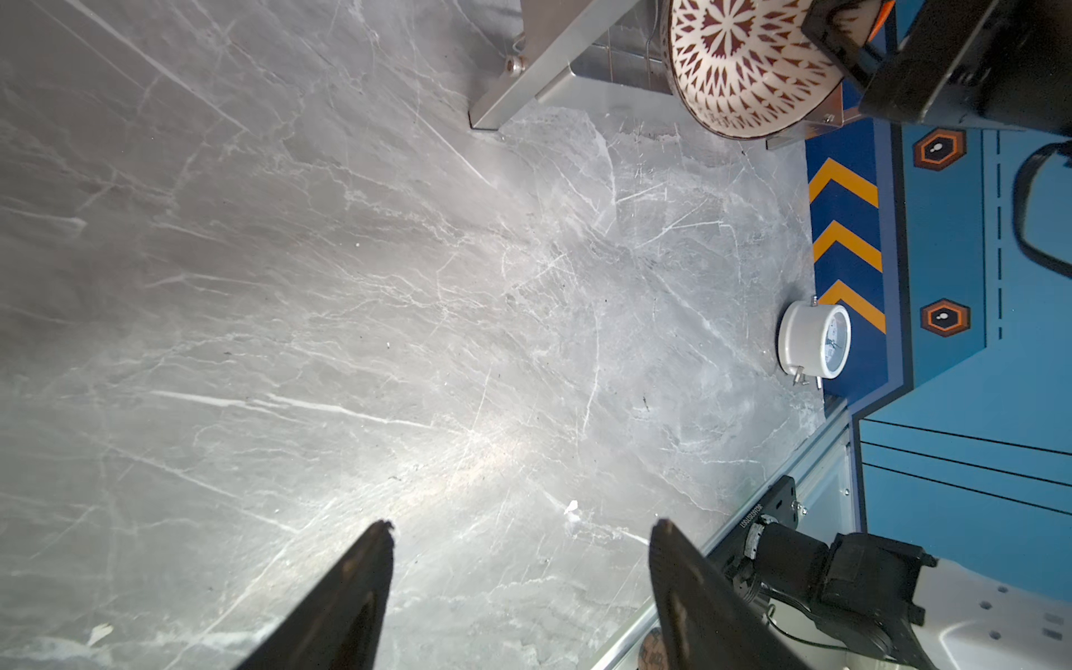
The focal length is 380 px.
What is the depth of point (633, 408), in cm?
32.0
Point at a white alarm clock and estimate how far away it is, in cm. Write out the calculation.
Location: (817, 326)
Edges: (814, 304), (814, 376)
Apparent size = 376 - 304 = 72 px
True size ≈ 7.9 cm
Distance = focal length · true size / apparent size = 380 · 7.9 / 72 = 41.7 cm
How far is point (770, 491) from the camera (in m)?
0.457
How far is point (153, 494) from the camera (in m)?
0.157
